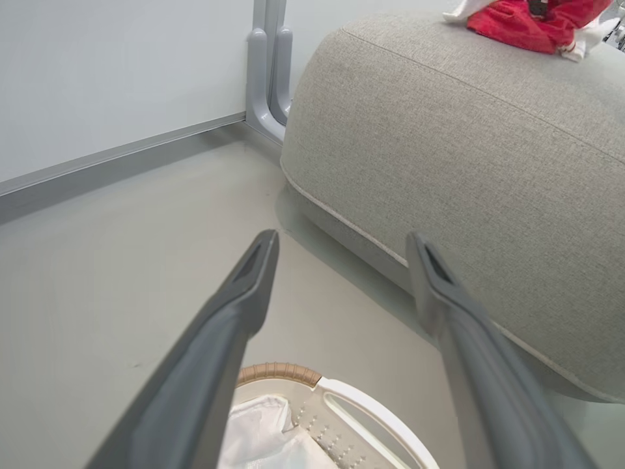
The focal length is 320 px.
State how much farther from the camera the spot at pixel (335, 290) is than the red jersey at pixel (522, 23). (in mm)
approx. 181mm
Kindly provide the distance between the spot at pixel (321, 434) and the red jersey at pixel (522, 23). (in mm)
approx. 460mm
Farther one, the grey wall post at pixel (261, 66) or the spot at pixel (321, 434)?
the grey wall post at pixel (261, 66)
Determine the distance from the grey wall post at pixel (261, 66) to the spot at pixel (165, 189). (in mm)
approx. 292mm
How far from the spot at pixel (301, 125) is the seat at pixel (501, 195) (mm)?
approx. 250mm
